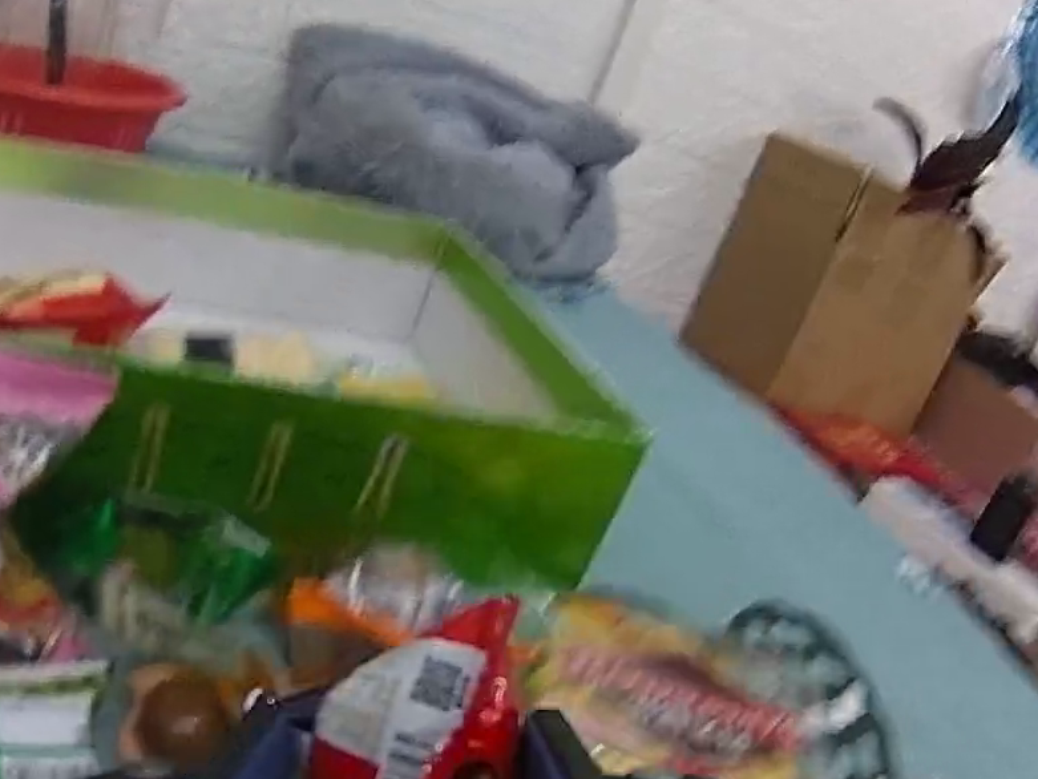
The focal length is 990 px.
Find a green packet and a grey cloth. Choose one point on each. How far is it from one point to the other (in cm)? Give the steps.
Green packet: at (4, 734), depth ≈ 19.0 cm
Grey cloth: at (403, 122), depth ≈ 62.5 cm
Gap across the image ≈ 30.1 cm
Depth gap = 62.5 - 19.0 = 43.5 cm
Total distance = sqrt(gap across the image^2 + depth gap^2) = sqrt(30.1^2 + 43.5^2) = 52.9 cm
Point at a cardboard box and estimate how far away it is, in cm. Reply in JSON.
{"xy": [832, 302], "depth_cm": 88.2}
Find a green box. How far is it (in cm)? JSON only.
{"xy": [515, 471], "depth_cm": 32.0}
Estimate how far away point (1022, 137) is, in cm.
105.2
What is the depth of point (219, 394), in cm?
26.9
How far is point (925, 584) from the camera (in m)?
0.489
